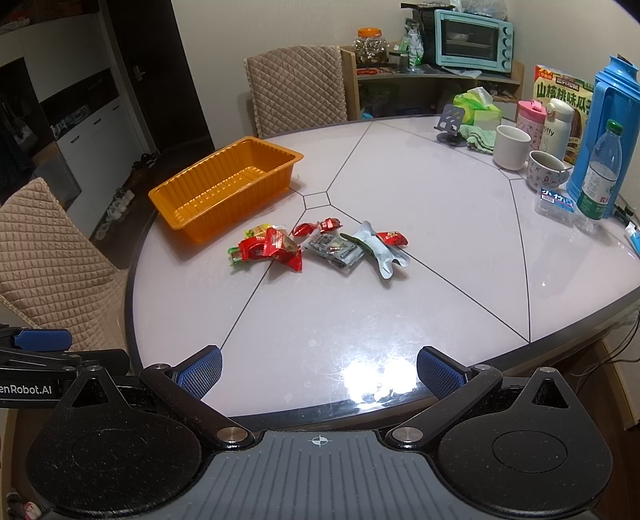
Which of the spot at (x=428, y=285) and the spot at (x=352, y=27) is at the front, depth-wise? the spot at (x=428, y=285)
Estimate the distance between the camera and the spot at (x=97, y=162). about 76.1 inches
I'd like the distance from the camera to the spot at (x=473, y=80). about 40.9 inches
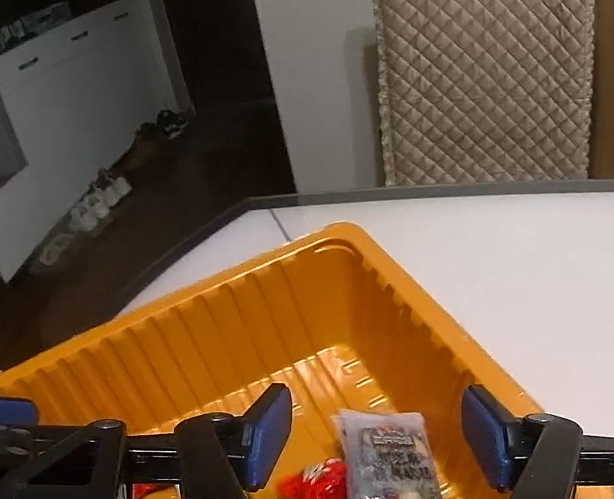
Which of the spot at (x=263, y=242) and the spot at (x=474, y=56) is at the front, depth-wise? the spot at (x=263, y=242)
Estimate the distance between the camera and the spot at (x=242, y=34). about 105.9 inches
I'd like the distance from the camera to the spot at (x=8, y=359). about 61.5 inches
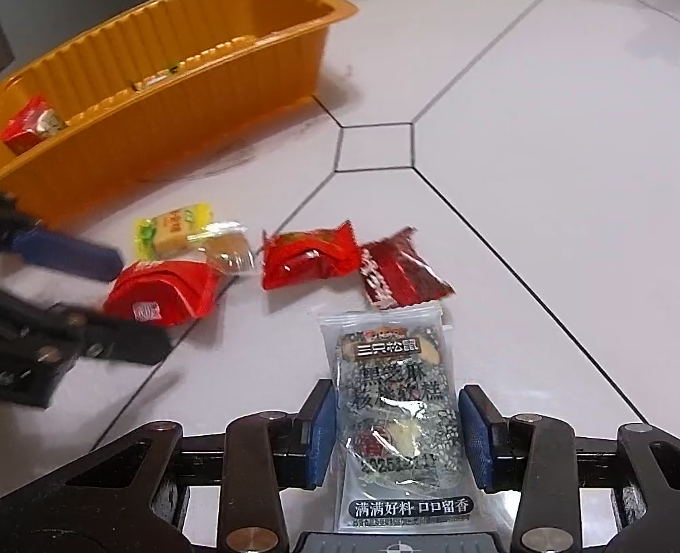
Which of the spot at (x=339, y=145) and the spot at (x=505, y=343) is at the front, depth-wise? the spot at (x=505, y=343)
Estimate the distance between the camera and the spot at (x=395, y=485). about 4.8 inches
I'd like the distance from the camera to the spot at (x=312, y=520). about 6.4 inches
